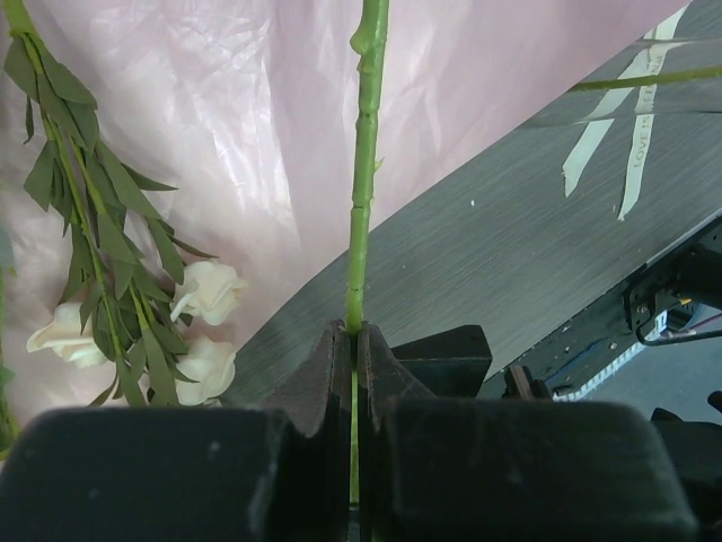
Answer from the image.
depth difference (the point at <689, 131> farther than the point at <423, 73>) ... 19.5 cm
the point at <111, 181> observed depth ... 23.1 cm
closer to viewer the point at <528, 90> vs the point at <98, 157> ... the point at <98, 157>
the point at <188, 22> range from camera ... 24.5 cm
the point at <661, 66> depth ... 23.3 cm
